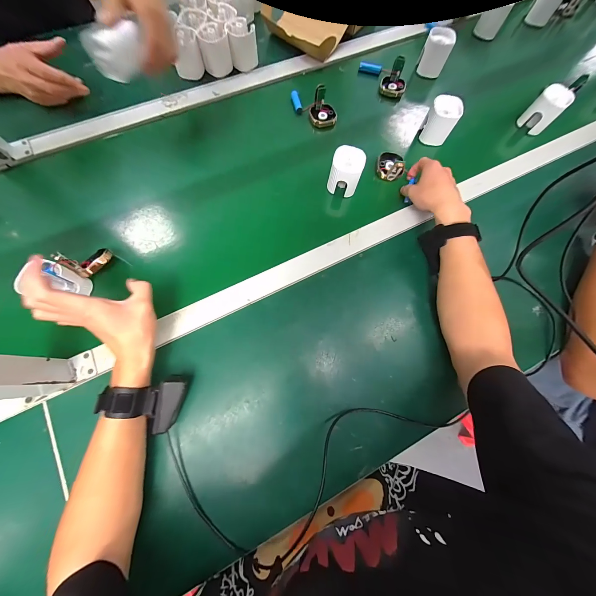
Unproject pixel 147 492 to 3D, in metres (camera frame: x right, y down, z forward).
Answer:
(-0.192, 0.249, 0.324)

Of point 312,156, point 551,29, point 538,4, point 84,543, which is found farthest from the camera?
point 551,29

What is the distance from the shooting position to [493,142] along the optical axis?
0.64 metres

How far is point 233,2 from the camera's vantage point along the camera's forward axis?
1.806ft

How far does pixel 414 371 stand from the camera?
0.39m

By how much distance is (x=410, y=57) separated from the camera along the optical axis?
61.3 cm

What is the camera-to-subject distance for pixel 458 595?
167 millimetres

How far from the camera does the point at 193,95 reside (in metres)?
0.55

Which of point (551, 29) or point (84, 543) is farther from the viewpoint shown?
point (551, 29)

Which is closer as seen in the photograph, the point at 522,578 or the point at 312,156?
the point at 522,578

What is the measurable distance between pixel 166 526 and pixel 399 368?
0.38 meters

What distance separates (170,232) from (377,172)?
419 millimetres

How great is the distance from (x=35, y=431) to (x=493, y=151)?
106.5 centimetres

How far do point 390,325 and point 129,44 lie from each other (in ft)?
1.97

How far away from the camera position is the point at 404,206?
48.8 cm

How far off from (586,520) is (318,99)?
682mm

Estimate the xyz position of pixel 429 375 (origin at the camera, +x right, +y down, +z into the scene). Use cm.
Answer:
(20.3, 11.9, 39.0)

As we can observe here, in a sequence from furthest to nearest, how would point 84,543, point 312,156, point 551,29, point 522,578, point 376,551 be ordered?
point 551,29 → point 312,156 → point 84,543 → point 376,551 → point 522,578

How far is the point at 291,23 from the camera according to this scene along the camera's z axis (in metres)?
0.60

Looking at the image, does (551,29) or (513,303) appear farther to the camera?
(551,29)

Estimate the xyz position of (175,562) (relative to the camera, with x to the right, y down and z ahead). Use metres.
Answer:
(-0.147, 0.318, 0.303)

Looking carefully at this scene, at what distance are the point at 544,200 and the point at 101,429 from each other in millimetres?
776

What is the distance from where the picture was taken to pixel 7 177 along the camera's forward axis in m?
0.50
